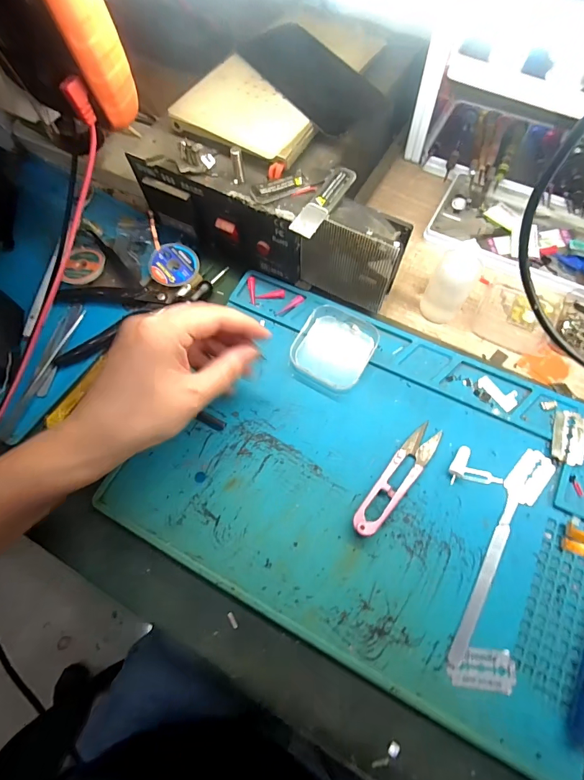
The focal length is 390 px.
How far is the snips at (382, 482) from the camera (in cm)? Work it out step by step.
Edge pixels: (439, 431), (360, 536)
Real size across the line of sight: about 9.8 cm
Size in the image = sqrt((439 - 360)^2 + (536 - 431)^2) = 131 px
Distance from the camera = focal length * real size / size in the image = 390 * 9.8 / 131 = 29.2 cm
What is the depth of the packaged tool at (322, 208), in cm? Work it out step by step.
Edge pixels: (350, 169), (297, 234)
Real size across the line of sight: about 6.2 cm
Size in the image = sqrt((350 - 297)^2 + (234 - 169)^2) = 84 px
Distance from the camera = focal length * real size / size in the image = 390 * 6.2 / 84 = 28.8 cm
